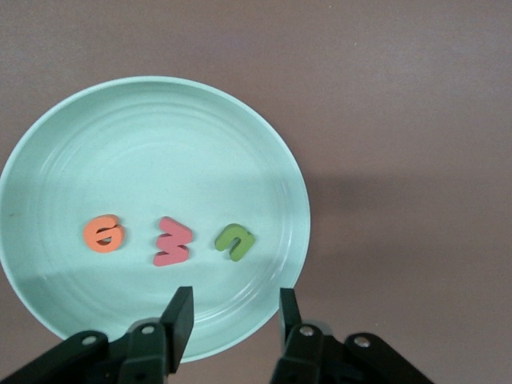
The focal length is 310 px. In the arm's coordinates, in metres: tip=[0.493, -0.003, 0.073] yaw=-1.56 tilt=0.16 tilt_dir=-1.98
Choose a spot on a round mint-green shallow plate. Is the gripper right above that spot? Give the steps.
Round mint-green shallow plate: pixel (142, 150)
Going straight down, the gripper lands at: (228, 255)
Offset right in the picture ≈ -0.056 m
Offset up in the picture ≈ 0.081 m
Picture right, in the arm's axes = (cos(yaw), sin(yaw)) = (cos(-1.56), sin(-1.56)) = (0.011, -1.000)
Picture up, in the arm's axes = (-sin(yaw), cos(yaw)) = (1.000, 0.011)
Move = offset right × picture right + offset up × picture up = -0.056 × (0.011, -1.000) + 0.081 × (1.000, 0.011) = (0.080, 0.057) m
New position = tip + move = (0.493, -0.003) + (0.080, 0.057) = (0.573, 0.054) m
Length of the move = √(0.080² + 0.057²) = 0.098 m
Lined up (within 0.02 m)? 0.098 ≥ 0.02, so no
